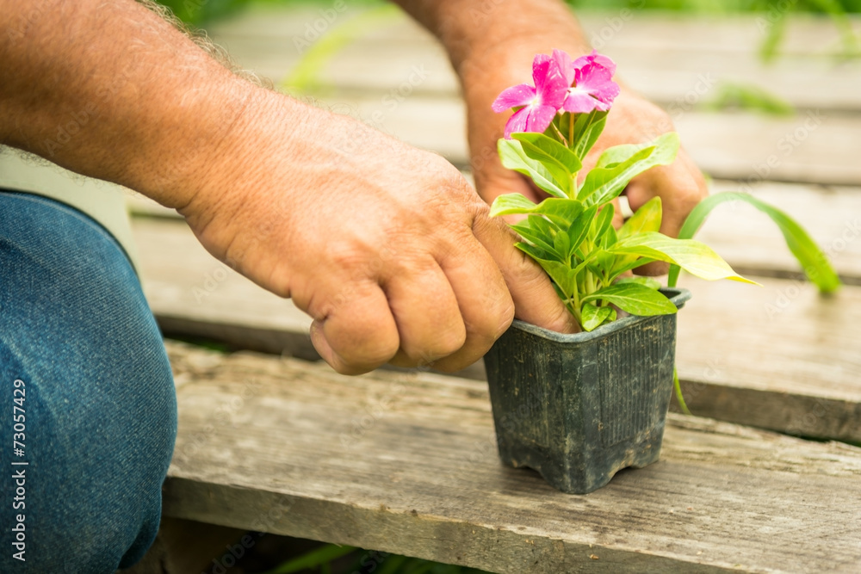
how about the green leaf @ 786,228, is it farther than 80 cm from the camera no
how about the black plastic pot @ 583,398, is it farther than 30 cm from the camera yes
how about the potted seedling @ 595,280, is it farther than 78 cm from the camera no
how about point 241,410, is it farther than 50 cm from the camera yes
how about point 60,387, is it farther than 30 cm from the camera yes
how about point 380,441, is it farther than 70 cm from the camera no
